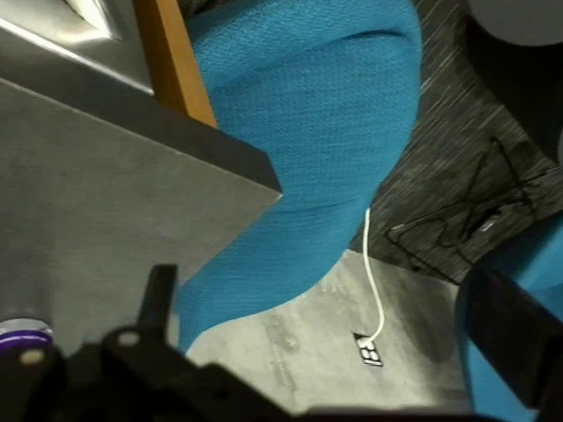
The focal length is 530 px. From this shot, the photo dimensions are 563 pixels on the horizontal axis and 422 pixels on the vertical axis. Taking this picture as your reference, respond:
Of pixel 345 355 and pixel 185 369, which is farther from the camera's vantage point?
pixel 345 355

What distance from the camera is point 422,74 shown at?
1545 mm

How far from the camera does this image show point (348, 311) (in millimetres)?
1920

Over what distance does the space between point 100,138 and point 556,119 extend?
3.953 ft

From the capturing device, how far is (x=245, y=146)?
1.116 ft

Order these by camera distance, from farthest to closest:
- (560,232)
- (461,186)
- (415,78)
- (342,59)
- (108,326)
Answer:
(461,186)
(560,232)
(415,78)
(342,59)
(108,326)

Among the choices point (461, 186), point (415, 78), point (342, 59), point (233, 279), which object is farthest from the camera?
point (461, 186)

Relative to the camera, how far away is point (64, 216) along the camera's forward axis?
0.978 feet

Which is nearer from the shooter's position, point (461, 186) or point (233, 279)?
point (233, 279)

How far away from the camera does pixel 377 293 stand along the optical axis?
211.4cm

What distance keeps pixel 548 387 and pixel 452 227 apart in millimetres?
2304

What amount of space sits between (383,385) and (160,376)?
1811mm

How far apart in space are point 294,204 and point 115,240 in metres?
0.79

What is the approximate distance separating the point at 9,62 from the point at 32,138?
38 millimetres

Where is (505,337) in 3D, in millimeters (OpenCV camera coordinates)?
(59, 34, 145)

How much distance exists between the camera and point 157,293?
132 millimetres

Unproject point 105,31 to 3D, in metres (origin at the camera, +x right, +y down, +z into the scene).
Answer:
(-0.103, -0.105, 0.304)

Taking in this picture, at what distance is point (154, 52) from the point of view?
1.418ft

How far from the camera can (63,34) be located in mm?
273

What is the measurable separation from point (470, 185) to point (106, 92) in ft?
6.53

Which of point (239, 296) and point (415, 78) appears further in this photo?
point (239, 296)

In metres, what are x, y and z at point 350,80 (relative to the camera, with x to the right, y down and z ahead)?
(0.111, -0.216, 0.893)

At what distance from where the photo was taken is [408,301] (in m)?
2.28
